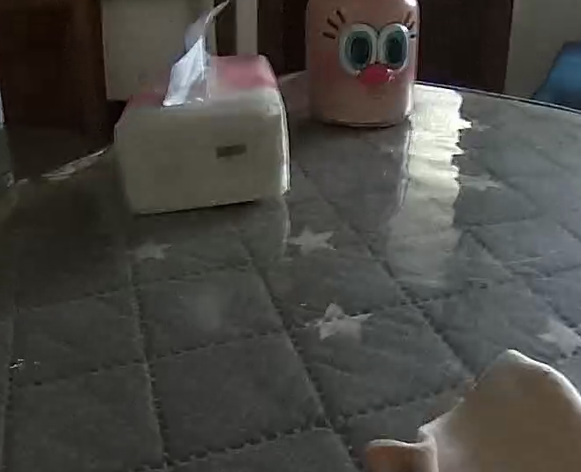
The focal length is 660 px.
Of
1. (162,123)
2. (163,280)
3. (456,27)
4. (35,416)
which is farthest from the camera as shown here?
(456,27)

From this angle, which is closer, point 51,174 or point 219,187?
point 219,187

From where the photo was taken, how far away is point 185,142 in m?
0.332

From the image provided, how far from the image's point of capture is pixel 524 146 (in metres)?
0.447

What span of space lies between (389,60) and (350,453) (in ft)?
1.068

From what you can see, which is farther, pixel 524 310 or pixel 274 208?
pixel 274 208

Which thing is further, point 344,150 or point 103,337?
point 344,150

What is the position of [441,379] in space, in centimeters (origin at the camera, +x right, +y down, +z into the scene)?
(5.2, 5.0, 21.9)

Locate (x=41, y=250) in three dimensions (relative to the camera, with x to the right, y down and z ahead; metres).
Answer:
(-0.127, 0.004, 0.318)

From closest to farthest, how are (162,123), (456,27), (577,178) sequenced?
(162,123) → (577,178) → (456,27)

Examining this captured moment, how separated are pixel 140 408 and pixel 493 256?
0.178m

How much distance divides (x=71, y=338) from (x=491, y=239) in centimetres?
20.2

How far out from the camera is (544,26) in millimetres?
1800

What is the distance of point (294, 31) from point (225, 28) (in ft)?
0.832

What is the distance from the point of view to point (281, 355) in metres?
0.235

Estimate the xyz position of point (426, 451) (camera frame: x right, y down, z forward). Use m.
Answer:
(0.034, 0.055, 0.159)

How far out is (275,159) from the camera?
13.55 inches

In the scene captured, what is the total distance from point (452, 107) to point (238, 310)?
34.3 centimetres

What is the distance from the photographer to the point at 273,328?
0.250 metres

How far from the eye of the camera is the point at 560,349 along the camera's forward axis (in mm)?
233

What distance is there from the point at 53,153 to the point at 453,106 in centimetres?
224.0

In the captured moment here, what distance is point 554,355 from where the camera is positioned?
0.230 meters

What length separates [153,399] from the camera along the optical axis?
21.5 centimetres
